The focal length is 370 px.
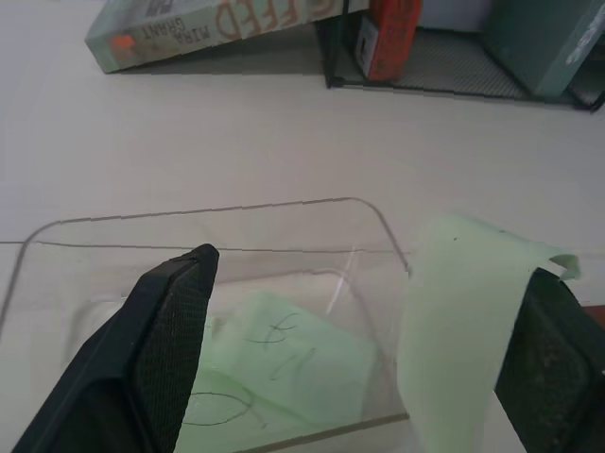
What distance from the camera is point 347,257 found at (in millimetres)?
239

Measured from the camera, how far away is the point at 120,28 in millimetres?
344

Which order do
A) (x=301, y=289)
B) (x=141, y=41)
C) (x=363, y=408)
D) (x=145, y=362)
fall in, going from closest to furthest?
(x=145, y=362)
(x=363, y=408)
(x=301, y=289)
(x=141, y=41)

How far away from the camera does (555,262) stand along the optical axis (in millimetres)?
77

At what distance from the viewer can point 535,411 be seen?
0.07 m

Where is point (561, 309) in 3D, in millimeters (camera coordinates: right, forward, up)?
(46, 65, -14)

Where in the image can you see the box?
(369, 222)

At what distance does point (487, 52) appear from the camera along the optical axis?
513mm

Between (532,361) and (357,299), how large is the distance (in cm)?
14.8

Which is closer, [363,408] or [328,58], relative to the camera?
[363,408]

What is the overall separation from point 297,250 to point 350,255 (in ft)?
0.11

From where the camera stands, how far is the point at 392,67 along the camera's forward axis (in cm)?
39.7

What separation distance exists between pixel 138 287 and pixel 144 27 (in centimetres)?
35.8

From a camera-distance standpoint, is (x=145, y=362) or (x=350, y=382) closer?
(x=145, y=362)

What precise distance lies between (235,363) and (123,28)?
33.3cm

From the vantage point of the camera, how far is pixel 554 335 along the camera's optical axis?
2.50 inches

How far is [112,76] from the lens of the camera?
0.37 meters

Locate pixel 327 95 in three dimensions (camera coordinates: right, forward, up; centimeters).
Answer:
(2.5, 39.0, 14.1)
